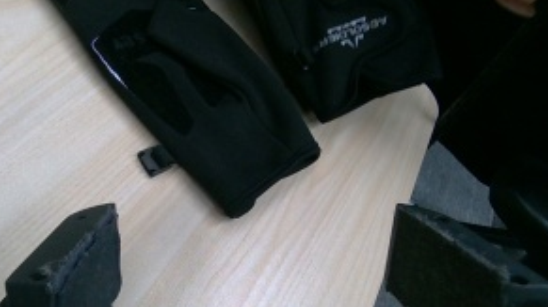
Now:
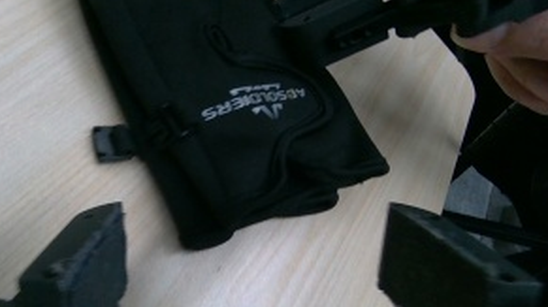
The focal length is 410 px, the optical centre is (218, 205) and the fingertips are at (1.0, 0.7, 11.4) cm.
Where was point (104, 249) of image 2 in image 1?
[96, 251]
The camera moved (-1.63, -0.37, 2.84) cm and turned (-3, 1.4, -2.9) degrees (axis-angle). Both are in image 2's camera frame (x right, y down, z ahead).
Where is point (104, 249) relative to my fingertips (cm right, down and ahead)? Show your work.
Same point in image 1: (96, 251)
Lens distortion: small
With the camera's turn undone = (96, 251) rotated by (3, -1.4, 2.9) degrees = (84, 223)
Disparity in y = 223 - 249 = -26 px
Pixels from centre = 223 - 205 = 18 px
Depth = (focal length * move down - pixels from centre * move ahead) / disparity = (410 * (-0.37) - 18 * 2.84) / (-26) = (-151.7 - 51.12) / (-26) = -202.82 / (-26) = 7.8 cm
Right of the camera = (x - centre x) * depth / focal length = (104 - 218) * 7.8 / 410 = -2.2 cm
Down from the camera = (y - centre y) * depth / focal length = (249 - 205) * 7.8 / 410 = 0.8 cm
Offset = (right, down, depth) - fingertips = (-2.2, 0.8, 7.8) - (1.0, 0.7, 11.4) = (-3.2, 0.1, -3.6) cm
Would closing now pinch that exact spot? maybe
